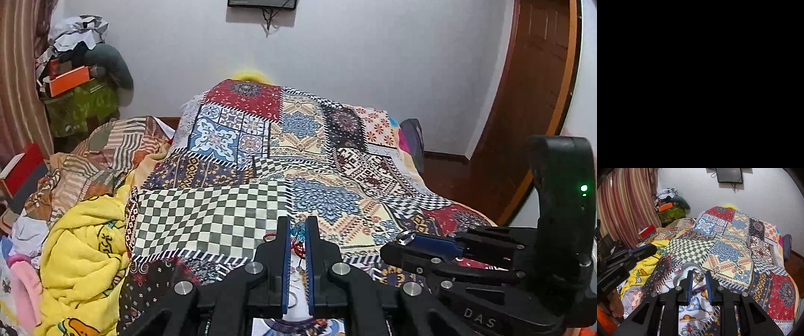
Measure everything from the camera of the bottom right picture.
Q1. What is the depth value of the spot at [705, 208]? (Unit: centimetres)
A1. 138.4 cm.

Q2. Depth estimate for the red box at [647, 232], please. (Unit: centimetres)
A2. 101.2 cm.

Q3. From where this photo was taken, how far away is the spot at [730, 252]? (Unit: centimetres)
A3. 27.9 cm.

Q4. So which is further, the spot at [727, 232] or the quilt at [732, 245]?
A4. The spot at [727, 232].

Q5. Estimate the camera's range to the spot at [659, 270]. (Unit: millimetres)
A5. 307 mm.

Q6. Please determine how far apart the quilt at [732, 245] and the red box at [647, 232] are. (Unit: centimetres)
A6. 117.9 cm.

